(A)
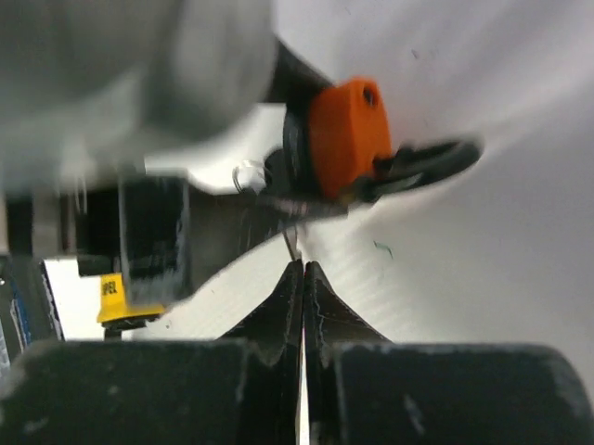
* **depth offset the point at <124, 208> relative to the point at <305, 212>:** -0.076 m
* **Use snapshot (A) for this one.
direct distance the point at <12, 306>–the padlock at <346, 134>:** 0.426 m
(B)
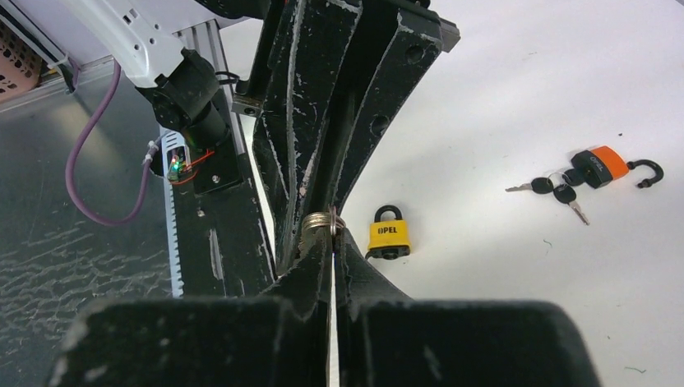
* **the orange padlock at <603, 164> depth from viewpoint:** 0.413 m
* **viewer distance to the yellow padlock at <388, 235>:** 0.406 m
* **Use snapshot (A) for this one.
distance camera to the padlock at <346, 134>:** 0.145 m
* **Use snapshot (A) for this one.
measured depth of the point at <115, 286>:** 0.251 m
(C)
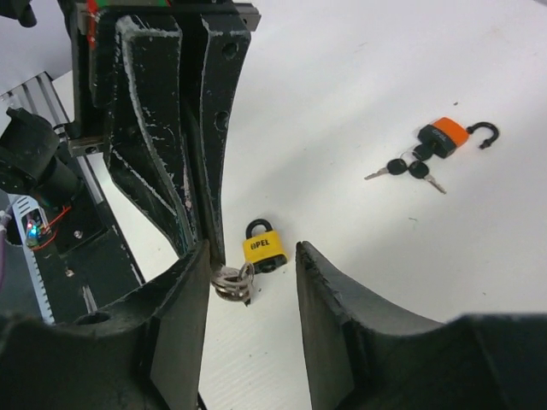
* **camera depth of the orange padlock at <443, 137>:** 0.457 m
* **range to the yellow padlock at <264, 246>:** 0.420 m
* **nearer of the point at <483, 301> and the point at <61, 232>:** the point at <483, 301>
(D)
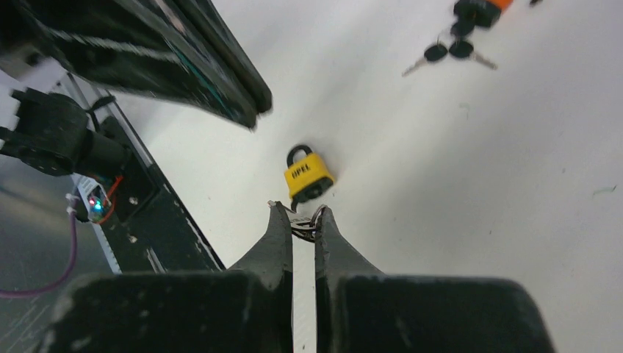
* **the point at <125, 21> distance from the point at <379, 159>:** 0.269 m
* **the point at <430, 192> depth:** 0.311 m
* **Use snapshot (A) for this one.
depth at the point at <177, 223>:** 0.068 m
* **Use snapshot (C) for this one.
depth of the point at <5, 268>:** 0.486 m
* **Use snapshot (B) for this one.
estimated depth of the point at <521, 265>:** 0.395 m
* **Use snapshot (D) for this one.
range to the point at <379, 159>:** 0.339 m
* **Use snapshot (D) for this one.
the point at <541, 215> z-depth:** 0.272 m
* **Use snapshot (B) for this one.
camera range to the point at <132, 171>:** 0.542 m
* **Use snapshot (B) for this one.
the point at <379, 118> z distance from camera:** 0.155 m
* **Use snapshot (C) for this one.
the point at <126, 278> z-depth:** 0.454 m
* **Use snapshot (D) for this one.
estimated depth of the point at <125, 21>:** 0.113 m
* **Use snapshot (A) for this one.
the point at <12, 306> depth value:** 0.414 m
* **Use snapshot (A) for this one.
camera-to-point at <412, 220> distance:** 0.164 m
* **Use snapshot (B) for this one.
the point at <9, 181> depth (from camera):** 0.571 m
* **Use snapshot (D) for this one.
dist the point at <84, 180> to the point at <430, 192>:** 0.515 m
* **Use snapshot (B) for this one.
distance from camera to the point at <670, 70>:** 0.492 m
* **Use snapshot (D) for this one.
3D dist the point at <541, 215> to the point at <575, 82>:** 0.133 m
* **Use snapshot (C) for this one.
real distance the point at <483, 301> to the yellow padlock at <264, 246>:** 0.234 m
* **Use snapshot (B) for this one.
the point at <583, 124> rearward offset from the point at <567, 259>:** 0.079 m
